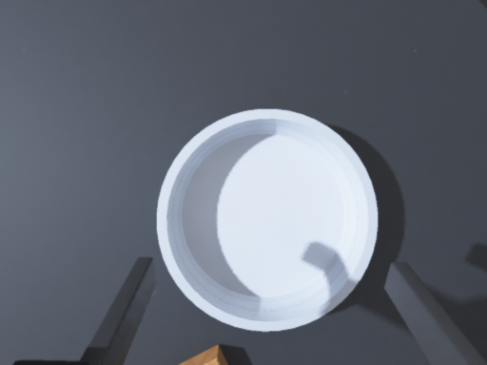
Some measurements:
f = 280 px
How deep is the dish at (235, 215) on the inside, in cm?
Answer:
2
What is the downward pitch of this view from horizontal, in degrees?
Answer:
87
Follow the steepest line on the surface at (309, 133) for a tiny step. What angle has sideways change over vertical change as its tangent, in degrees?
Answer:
7
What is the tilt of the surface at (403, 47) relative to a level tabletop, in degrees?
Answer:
0
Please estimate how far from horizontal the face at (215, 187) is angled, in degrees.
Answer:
0
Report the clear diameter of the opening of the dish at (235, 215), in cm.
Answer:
11
